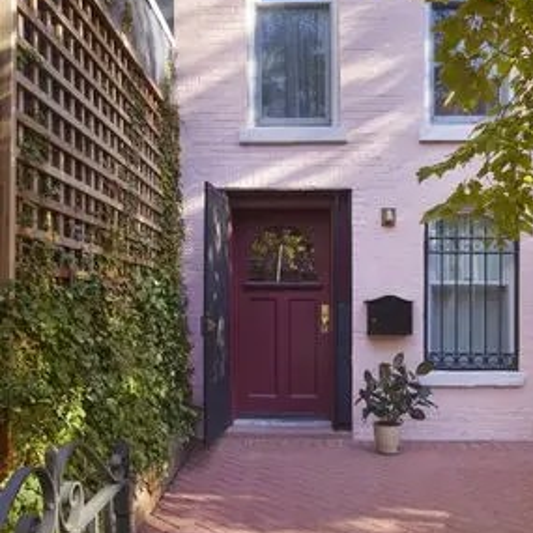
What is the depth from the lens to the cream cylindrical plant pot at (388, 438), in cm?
666.4
